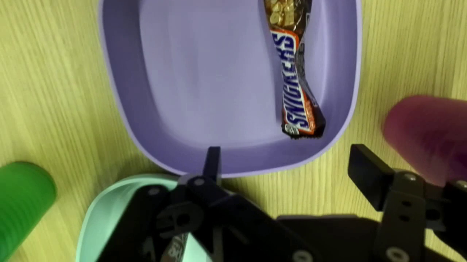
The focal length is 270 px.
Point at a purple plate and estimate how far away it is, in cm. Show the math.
Pixel: (192, 57)
Edge pixels: (112, 88), (357, 88)
Apparent size = 357 - 112 = 245 px
Physical size: about 18.5 cm
Distance = focal length * physical size / apparent size = 270 * 18.5 / 245 = 20.4 cm
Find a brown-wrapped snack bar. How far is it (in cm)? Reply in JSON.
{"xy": [287, 12], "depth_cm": 17.9}
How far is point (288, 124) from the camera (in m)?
0.221
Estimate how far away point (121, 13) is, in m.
0.195
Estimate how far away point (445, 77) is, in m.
0.235
